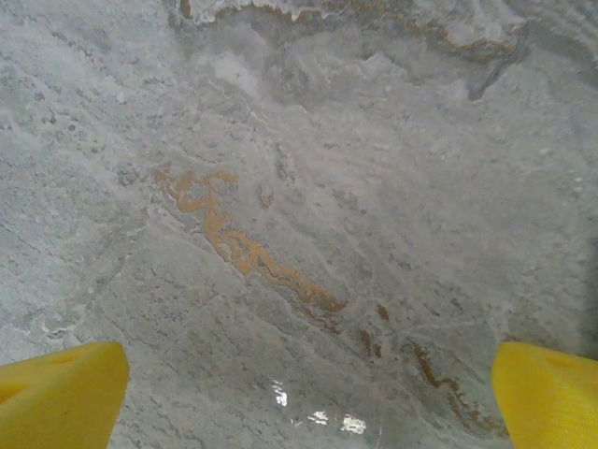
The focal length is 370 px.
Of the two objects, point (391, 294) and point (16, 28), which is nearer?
point (391, 294)

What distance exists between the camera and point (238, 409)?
0.111 m

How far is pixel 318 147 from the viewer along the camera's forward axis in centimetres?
10.6

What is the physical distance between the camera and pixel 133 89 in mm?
119

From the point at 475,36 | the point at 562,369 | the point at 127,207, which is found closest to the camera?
the point at 562,369

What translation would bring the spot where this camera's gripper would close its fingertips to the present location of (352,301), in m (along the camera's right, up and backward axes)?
(0.013, 0.013, -0.011)

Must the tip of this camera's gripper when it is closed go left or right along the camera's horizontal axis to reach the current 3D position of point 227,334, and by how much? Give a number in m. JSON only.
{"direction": "left", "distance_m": 0.024}

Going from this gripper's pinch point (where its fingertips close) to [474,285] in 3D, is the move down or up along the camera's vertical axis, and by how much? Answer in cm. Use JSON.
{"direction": "up", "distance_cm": 1.9}

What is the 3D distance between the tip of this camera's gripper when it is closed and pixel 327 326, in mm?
15

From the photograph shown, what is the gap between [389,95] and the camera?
0.101 m

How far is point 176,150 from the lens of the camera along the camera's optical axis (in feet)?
0.378

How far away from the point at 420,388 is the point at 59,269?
0.122m

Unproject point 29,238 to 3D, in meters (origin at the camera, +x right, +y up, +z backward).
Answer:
(-0.096, -0.005, -0.128)

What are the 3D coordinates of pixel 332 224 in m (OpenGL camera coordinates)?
(0.008, 0.000, -0.105)

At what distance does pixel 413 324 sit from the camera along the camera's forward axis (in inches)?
3.94

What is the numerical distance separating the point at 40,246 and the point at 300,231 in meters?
0.093

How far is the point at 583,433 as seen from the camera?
64 mm

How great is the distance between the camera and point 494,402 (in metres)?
0.096

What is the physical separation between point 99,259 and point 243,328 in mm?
55

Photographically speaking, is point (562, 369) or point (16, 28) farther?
point (16, 28)

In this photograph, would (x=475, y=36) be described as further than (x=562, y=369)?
Yes

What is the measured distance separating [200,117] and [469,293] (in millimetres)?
93

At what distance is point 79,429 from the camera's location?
76mm

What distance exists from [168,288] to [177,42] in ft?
0.255

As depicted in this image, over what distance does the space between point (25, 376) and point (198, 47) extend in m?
0.098

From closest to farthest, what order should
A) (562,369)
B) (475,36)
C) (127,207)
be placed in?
(562,369) → (475,36) → (127,207)

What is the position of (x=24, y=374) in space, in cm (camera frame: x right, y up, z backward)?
(-5.5, -3.0, -7.2)
